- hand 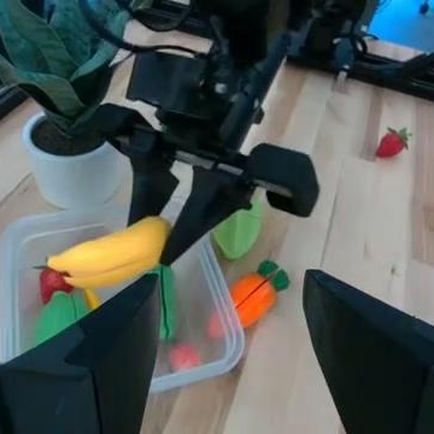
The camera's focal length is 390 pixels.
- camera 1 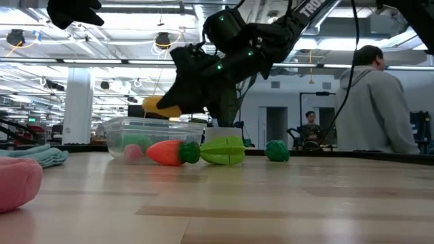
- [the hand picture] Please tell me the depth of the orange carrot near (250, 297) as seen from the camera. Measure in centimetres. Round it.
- ~35 cm.
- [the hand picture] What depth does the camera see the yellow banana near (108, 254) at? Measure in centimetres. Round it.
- ~25 cm.
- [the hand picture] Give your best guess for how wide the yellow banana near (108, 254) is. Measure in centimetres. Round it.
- ~3 cm.
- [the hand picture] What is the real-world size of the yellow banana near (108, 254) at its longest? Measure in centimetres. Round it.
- ~7 cm.
